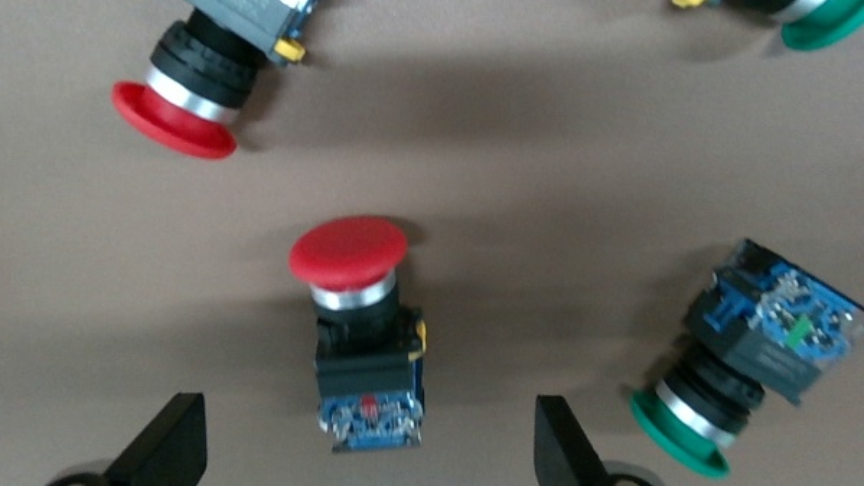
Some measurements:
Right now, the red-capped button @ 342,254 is 0.047 m from the gripper tips.
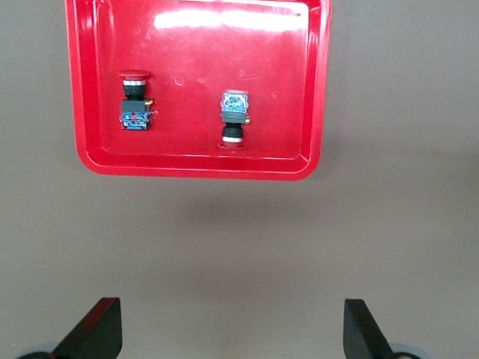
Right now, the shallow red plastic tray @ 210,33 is 0.418 m from the gripper tips.
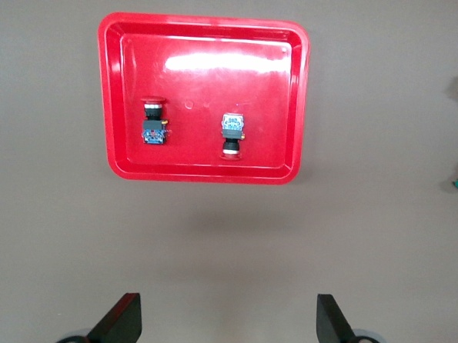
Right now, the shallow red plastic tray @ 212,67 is 0.431 m from the gripper tips.
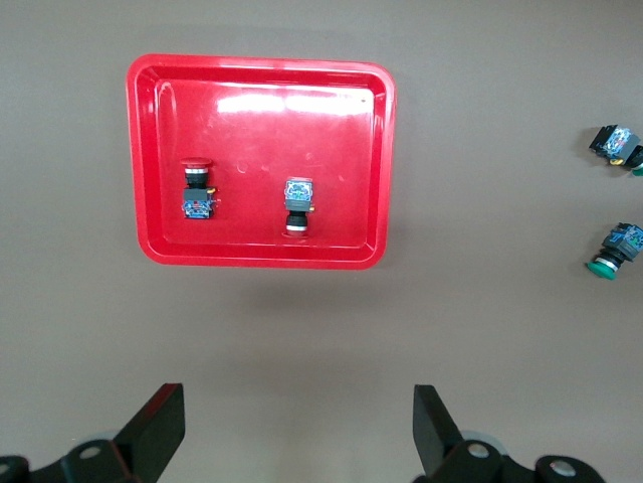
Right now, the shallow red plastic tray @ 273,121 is 0.418 m from the gripper tips.
